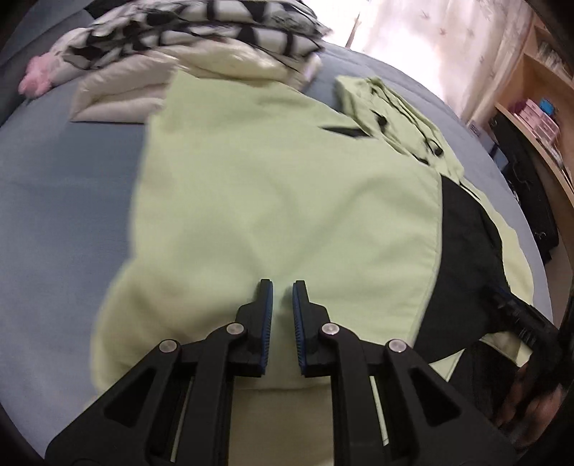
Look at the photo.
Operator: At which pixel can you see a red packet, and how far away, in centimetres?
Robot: I can't answer that: there isn't a red packet in the photo.
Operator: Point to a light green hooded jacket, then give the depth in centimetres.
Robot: (287,197), 15.3cm
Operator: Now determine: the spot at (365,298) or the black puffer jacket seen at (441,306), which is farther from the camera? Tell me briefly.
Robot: I can't spot any black puffer jacket.
